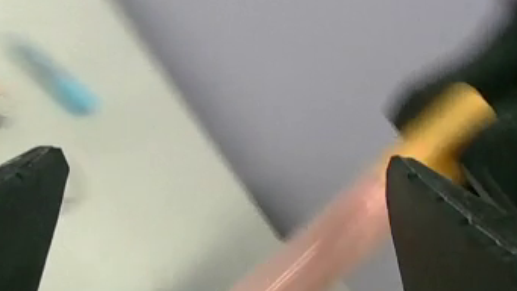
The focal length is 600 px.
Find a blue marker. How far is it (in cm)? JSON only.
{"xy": [58, 82], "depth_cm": 63.5}
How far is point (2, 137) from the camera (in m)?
0.547
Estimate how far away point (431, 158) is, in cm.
16.6
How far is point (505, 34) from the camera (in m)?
0.210
